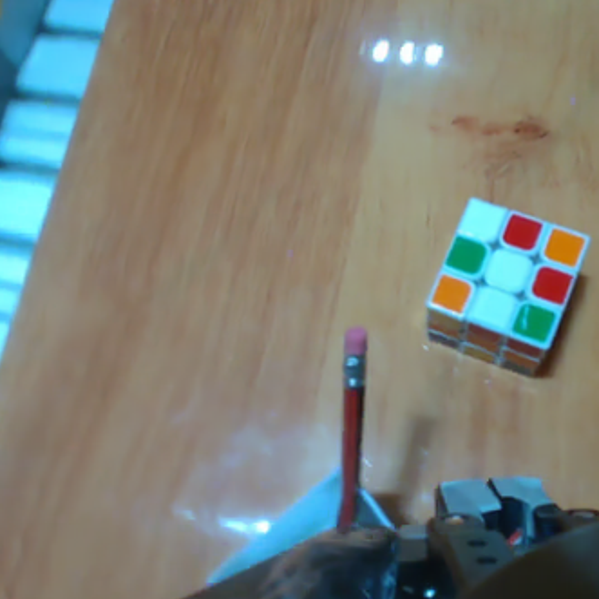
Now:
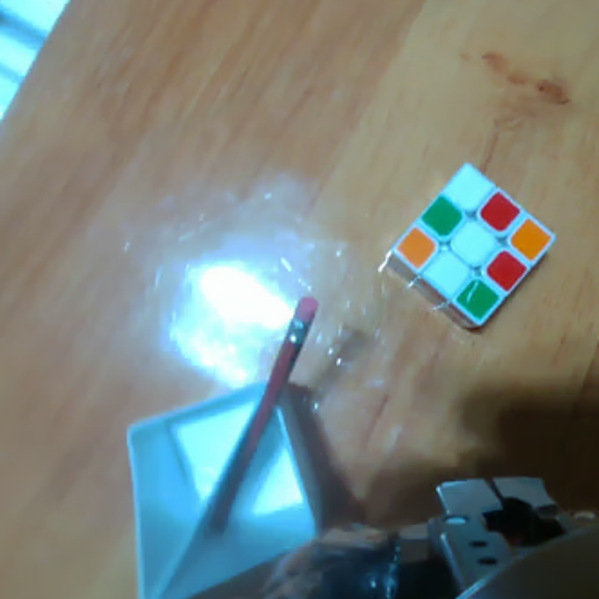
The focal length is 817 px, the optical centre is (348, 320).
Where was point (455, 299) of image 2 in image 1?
[510, 331]
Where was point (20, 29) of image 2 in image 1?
[11, 244]
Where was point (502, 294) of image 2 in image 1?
[557, 309]
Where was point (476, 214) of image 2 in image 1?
[500, 241]
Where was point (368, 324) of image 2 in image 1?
[431, 407]
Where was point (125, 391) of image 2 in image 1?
[199, 562]
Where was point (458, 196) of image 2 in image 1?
[475, 230]
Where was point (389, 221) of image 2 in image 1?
[416, 296]
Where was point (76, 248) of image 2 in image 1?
[111, 428]
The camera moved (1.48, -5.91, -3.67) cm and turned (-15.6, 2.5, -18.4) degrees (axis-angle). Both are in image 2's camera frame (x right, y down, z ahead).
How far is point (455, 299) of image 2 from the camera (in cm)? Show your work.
Match in image 1: (510, 331)
Lens distortion: small
Without the rotation = (510, 331) rotated by (15.6, -2.5, 18.4) degrees = (501, 155)
Parallax in y = 155 - 299 = -144 px
Pixels from centre = 155 - 320 = -165 px
Depth = (focal length * move down - pixels from centre * move ahead) / parallax = (817 * (-5.91) - (-165) * (-3.67)) / (-144) = (-4828.47 - 605.55) / (-144) = -5434.02 / (-144) = 37.7 cm
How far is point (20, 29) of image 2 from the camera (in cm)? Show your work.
Match in image 1: (11, 244)
Lens distortion: small
Without the rotation = (11, 244) rotated by (15.6, -2.5, 18.4) degrees = (22, -116)
Parallax in y = -116 - 29 = -145 px
Pixels from centre = -116 - 320 = -436 px
Depth = (focal length * move down - pixels from centre * move ahead) / parallax = (817 * (-5.91) - (-436) * (-3.67)) / (-145) = (-4828.47 - 1600.12) / (-145) = -6428.59 / (-145) = 44.3 cm
